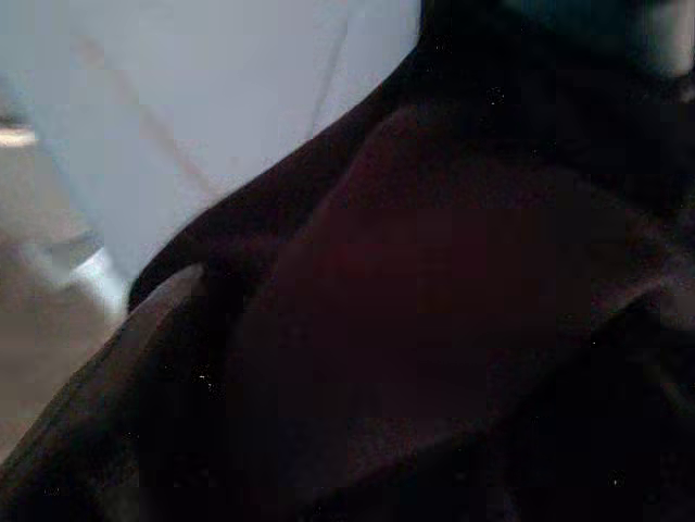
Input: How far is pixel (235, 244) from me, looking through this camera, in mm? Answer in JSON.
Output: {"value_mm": 93}
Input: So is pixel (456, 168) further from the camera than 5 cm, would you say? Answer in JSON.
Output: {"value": true}
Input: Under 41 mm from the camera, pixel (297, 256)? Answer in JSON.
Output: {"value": false}
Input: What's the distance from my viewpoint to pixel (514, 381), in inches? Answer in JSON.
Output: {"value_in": 2.6}
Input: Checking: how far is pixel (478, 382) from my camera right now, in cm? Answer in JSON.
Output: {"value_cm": 6.6}
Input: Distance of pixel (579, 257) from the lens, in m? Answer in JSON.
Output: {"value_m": 0.068}
